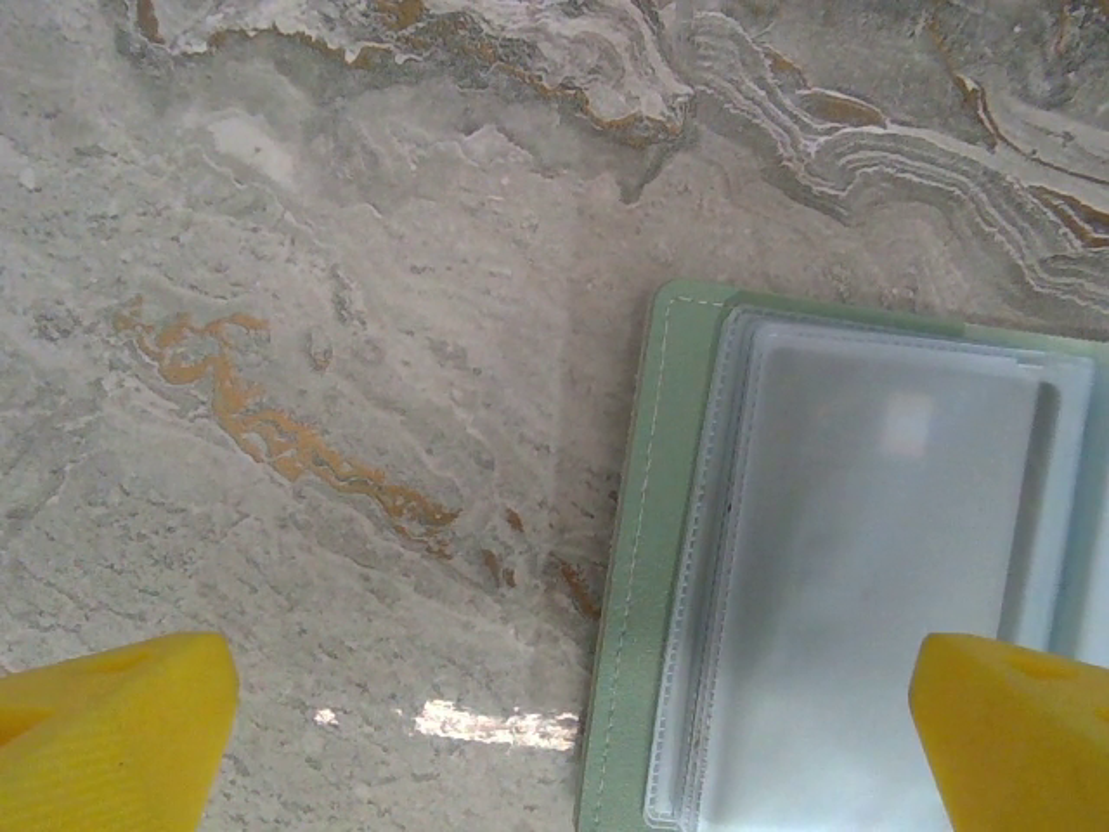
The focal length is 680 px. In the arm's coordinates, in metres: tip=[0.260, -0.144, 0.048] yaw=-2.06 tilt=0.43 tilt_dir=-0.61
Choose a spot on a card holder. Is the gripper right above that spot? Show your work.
Card holder: at (628, 574)
Spot straight below the gripper: (562, 599)
Error right in the image: about 0.012 m
Error up in the image: about 0.007 m
Image right, in the arm's axes = (cos(yaw), sin(yaw)) = (cos(-2.06), sin(-2.06)) = (-0.470, -0.883)
Image up, in the arm's axes = (-sin(yaw), cos(yaw)) = (0.883, -0.470)
Move = error right * image right + error up * image up = 0.012 * (-0.470, -0.883) + 0.007 * (0.883, -0.470) = (0.001, -0.014) m
Goal = tip + move = (0.260, -0.144) + (0.001, -0.014) = (0.261, -0.158) m
Distance to move = sqrt(0.001^2 + (-0.014)^2) = 0.014 m
Lined up (within 0.02 m)? 0.014 < 0.02, so yes
